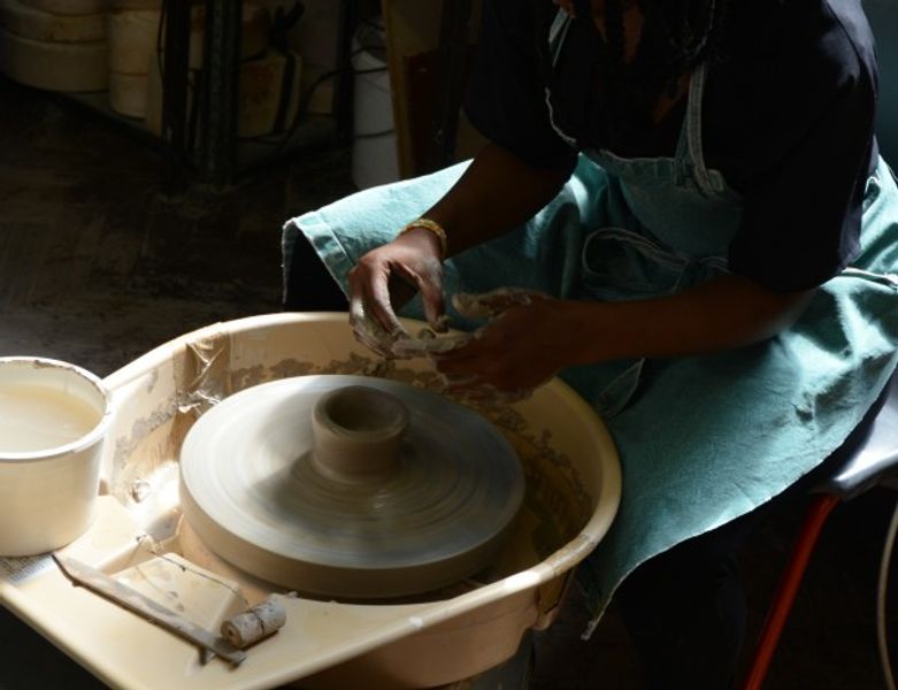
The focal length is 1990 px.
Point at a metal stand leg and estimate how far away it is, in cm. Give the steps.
Location: (789, 588)
Edge pixels: (747, 689), (826, 493)
Apparent span = sqrt((826 - 747)^2 + (689 - 493)^2) = 211 px
True span: about 18.9 cm
Depth = focal length * true span / apparent span = 1990 * 18.9 / 211 = 178.3 cm
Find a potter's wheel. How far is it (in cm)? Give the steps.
Location: (348, 485)
Edge pixels: (181, 469), (521, 501)
Apparent span = sqrt((521 - 181)^2 + (501 - 469)^2) = 342 px
True span: about 30.1 cm
Depth = focal length * true span / apparent span = 1990 * 30.1 / 342 = 175.1 cm
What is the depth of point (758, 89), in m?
1.660
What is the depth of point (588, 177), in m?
1.979
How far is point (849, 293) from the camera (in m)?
1.798
